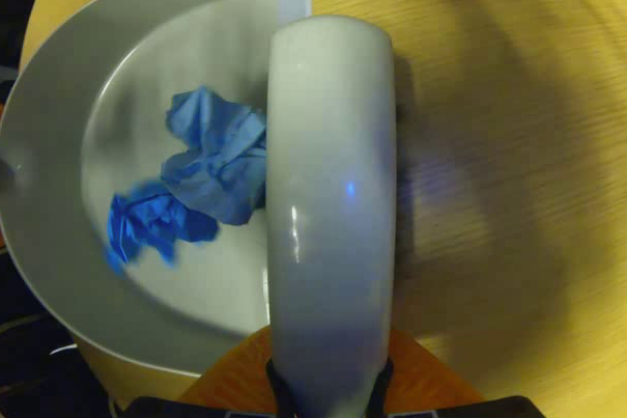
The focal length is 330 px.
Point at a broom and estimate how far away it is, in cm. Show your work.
Pixel: (331, 178)
Endpoints: (268, 282), (393, 284)
Apparent size = sqrt((393 - 268)**2 + (284 - 282)**2) = 125 px
Actual size ~ 3.9 cm
Distance = focal length * actual size / apparent size = 330 * 3.9 / 125 = 10.3 cm
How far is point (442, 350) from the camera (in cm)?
13.9
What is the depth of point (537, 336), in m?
0.129
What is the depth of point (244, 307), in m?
0.159
